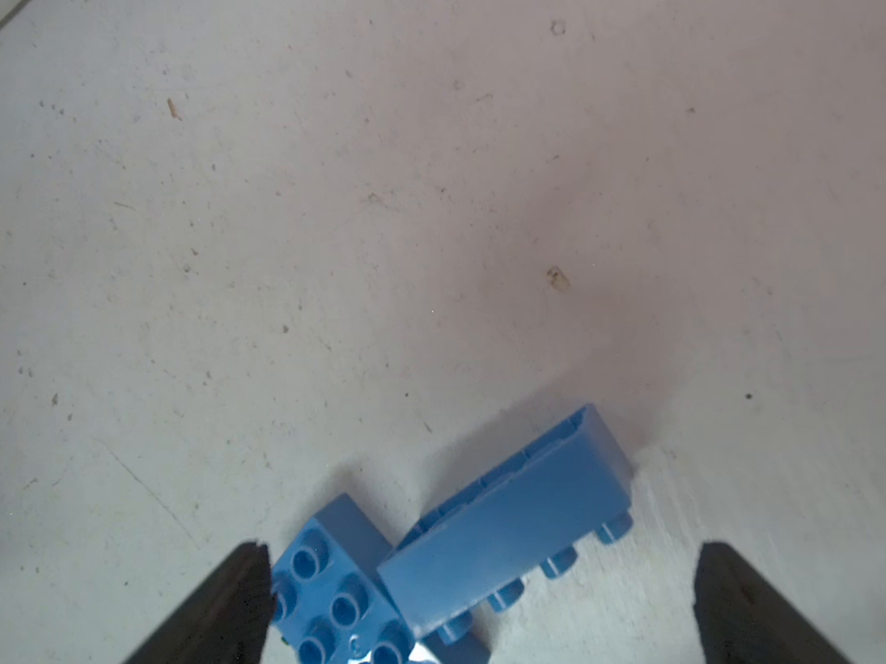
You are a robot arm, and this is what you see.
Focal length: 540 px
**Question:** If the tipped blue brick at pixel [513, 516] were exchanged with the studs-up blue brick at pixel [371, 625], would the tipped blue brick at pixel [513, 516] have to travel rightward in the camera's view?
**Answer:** no

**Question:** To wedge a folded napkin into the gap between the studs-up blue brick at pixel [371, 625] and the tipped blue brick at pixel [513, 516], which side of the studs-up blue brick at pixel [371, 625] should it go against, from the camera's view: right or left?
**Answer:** right

